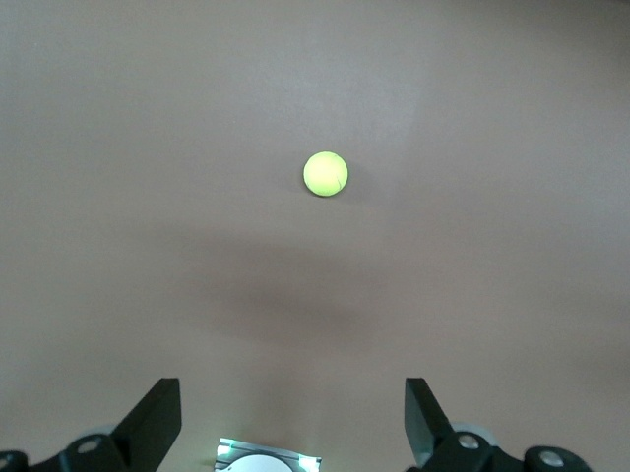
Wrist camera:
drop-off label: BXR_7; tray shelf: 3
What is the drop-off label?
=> The drop-off label is BXR_7.
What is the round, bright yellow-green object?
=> A tennis ball
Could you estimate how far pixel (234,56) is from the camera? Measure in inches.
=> 22.6
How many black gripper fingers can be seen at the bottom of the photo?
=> Two
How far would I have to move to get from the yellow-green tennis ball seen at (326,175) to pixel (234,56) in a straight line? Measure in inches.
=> 9.1
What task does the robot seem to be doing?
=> Reaching to pick up a ball
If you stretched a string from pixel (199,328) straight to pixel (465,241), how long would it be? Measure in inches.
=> 18.9
